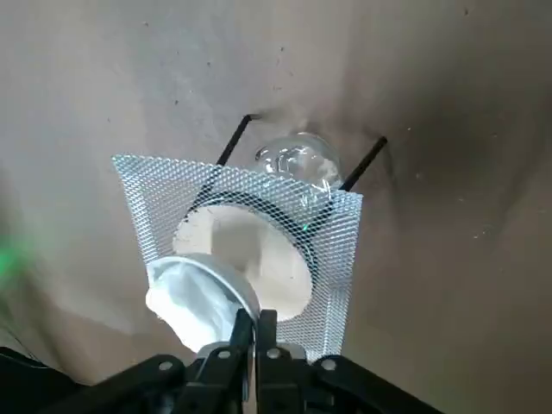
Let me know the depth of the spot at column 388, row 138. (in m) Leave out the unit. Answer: 0.247
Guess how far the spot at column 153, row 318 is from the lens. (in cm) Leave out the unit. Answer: 50.9
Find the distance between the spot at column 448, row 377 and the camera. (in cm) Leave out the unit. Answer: 35.9
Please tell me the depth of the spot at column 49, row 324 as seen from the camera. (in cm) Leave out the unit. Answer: 67.1
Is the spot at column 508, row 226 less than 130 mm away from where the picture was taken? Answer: Nope
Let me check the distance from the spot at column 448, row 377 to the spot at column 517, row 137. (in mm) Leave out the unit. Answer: 271
